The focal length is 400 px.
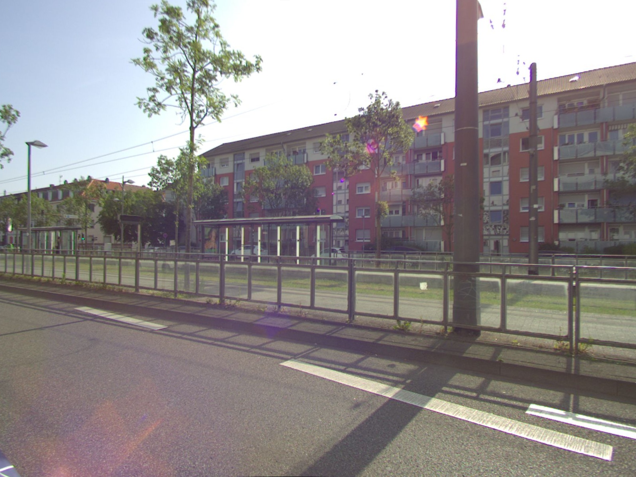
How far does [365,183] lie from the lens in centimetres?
4473

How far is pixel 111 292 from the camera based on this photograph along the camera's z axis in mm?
9294

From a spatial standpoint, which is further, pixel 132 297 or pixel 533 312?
pixel 132 297

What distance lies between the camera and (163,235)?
63483 millimetres

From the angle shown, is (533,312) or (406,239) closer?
(533,312)

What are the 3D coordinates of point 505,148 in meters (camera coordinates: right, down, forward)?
(17.04, -8.05, 37.72)

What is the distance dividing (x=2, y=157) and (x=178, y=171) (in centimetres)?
925

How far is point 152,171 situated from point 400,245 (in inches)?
980

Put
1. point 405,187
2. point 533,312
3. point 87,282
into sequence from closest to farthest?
point 533,312 → point 87,282 → point 405,187

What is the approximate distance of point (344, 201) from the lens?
49.8m

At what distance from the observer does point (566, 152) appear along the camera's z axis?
114ft

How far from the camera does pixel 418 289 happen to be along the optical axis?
1375 centimetres

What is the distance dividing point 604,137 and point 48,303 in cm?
3975

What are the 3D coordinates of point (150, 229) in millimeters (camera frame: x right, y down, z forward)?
(-28582, -1381, 65509)

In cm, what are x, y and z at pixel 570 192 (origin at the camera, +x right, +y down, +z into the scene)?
(2143, -384, 3562)

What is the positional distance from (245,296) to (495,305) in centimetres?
600

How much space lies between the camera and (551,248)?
3335 cm

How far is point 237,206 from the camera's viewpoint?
55765 millimetres

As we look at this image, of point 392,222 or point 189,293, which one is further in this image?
point 392,222

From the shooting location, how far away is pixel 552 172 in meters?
35.7

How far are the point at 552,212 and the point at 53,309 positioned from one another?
37.8 meters

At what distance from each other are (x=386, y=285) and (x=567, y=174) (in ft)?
94.6

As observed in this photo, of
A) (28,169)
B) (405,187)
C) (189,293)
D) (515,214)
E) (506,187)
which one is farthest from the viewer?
(405,187)
